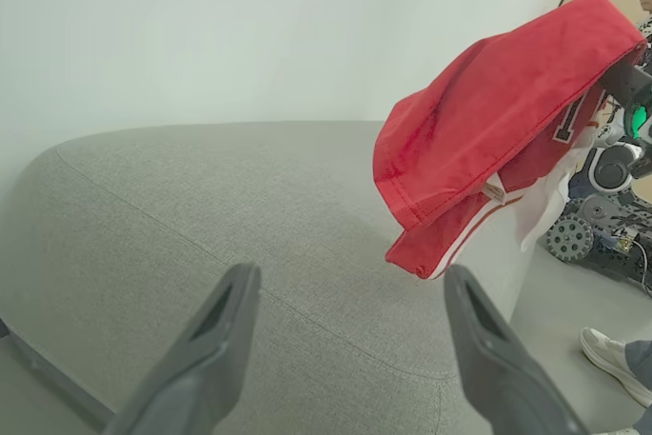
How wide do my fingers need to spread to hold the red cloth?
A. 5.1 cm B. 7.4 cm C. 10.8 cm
C
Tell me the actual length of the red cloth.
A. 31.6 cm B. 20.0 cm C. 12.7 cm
B
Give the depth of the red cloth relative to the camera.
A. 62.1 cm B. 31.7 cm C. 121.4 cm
B
